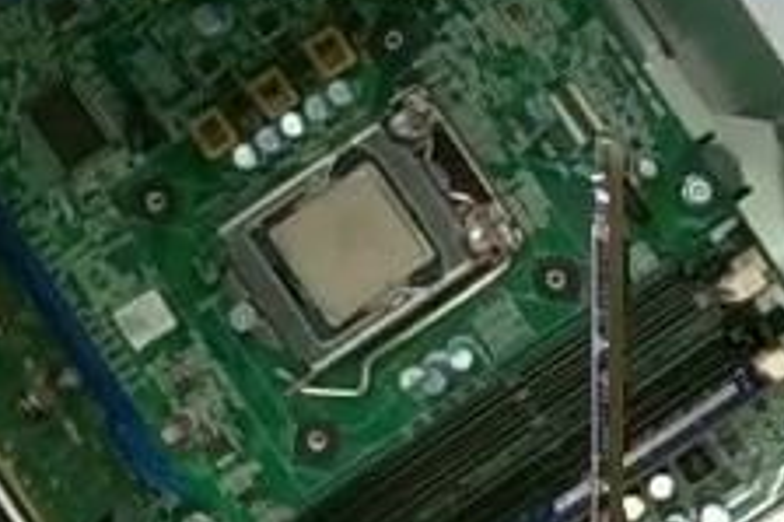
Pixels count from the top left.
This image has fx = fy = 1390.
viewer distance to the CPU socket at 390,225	14.0 inches
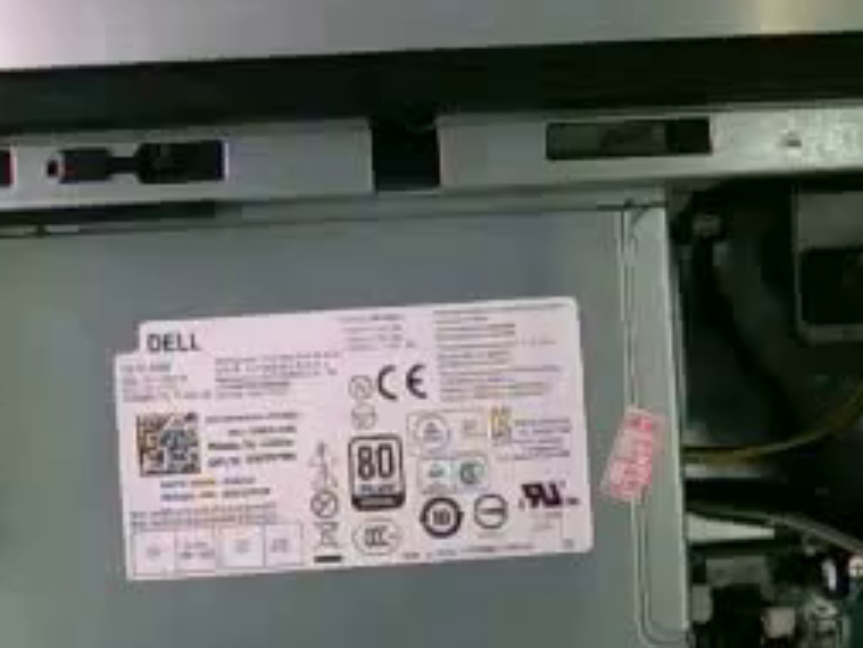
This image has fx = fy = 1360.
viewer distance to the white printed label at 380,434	8.8 inches
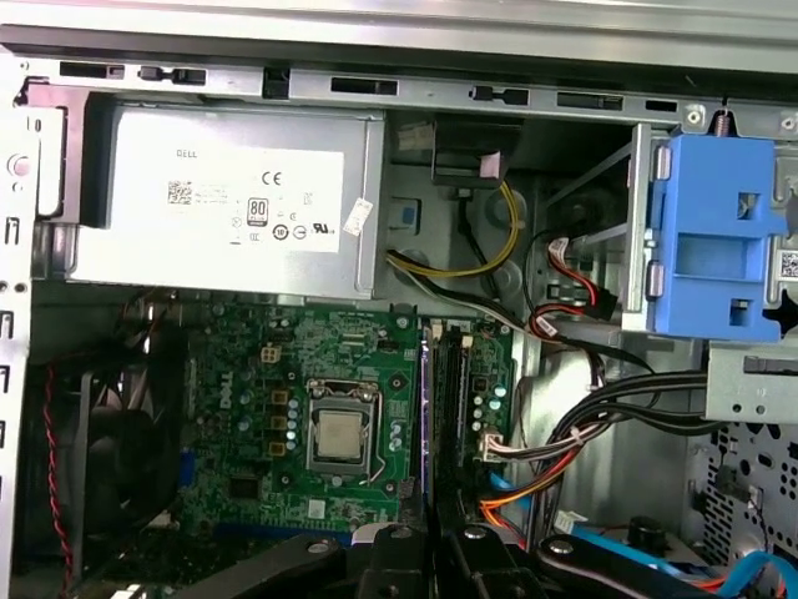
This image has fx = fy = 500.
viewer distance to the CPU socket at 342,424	13.6 inches
